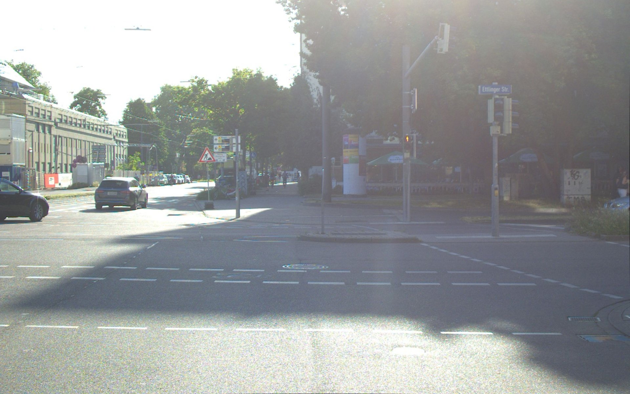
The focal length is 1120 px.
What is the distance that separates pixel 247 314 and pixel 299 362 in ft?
11.1

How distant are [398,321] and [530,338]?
1.66 meters

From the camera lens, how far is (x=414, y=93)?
133 ft

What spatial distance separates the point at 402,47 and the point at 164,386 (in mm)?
37213

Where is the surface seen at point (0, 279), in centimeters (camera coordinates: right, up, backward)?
(-449, -124, -1617)

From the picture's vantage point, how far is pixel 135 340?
10607 millimetres

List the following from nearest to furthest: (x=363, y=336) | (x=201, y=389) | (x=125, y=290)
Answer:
(x=201, y=389) → (x=363, y=336) → (x=125, y=290)

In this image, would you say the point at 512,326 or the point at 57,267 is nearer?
the point at 512,326

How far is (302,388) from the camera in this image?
8.36m

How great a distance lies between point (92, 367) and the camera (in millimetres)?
9104

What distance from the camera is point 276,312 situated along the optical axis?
42.9 feet

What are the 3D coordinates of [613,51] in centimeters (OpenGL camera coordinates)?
(1128, 529, -4219)

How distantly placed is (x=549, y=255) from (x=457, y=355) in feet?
37.5

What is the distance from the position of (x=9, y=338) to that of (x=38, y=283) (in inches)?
210

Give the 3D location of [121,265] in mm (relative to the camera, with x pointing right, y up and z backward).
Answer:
(-3200, -1204, -18788)

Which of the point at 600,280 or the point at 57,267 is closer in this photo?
the point at 600,280

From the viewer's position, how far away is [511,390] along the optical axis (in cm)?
851

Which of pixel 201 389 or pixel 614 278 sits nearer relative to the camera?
pixel 201 389

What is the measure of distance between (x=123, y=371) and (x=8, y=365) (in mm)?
960

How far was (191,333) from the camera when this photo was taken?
11.2m

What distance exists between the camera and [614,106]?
43.4m

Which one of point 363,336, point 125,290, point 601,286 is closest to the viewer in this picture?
point 363,336

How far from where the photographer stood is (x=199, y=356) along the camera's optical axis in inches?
385
